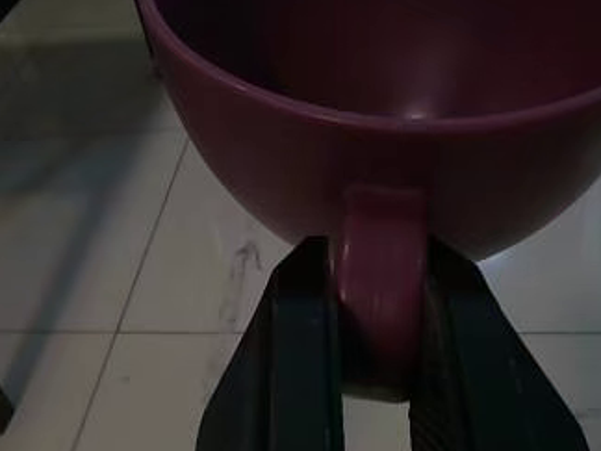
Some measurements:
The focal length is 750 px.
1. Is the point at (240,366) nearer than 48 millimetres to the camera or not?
no
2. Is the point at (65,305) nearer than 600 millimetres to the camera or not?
no
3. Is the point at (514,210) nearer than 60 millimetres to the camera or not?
no
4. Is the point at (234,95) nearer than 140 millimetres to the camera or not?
yes
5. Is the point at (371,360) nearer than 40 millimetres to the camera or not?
no
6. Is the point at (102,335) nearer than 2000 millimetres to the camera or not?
yes
